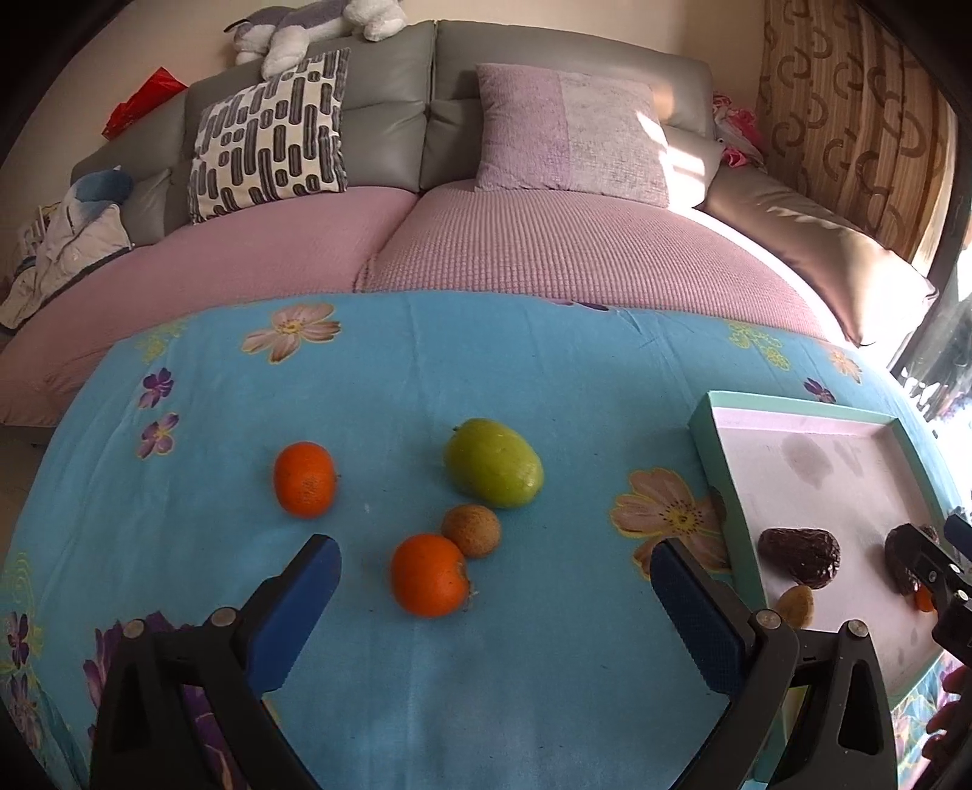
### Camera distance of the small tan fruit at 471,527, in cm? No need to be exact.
roughly 16 cm

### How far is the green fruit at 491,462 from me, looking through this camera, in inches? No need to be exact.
roughly 7 in

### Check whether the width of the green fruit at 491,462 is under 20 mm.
no

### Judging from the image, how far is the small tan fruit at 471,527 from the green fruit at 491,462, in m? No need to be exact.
roughly 0.03 m

